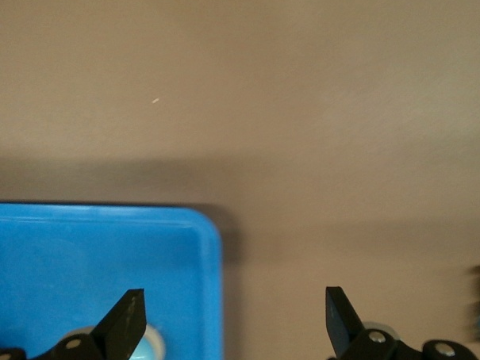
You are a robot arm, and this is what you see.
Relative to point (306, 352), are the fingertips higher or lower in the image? In the image, the fingertips appear higher than point (306, 352).
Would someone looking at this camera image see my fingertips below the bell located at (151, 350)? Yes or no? No.
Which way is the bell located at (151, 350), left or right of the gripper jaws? Hmm, left.
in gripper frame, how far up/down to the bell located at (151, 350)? It's 5.2 in down in the gripper's frame.
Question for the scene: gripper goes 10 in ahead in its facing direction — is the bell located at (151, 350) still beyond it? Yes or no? No.
